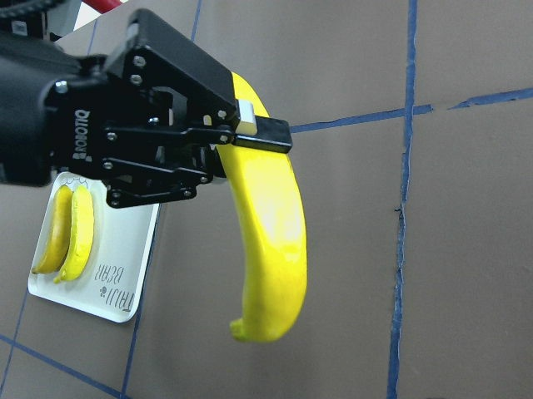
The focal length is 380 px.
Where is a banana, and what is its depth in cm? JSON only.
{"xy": [261, 179], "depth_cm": 22.2}
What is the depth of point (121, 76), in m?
0.17
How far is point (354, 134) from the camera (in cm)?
45.8
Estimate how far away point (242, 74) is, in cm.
60.2
